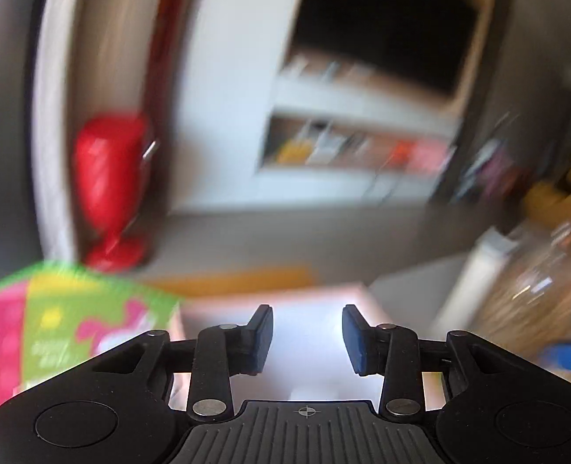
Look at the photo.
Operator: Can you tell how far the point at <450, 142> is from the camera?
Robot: 240 centimetres
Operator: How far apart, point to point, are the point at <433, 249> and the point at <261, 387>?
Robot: 191 centimetres
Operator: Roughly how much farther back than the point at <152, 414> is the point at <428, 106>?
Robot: 205 centimetres
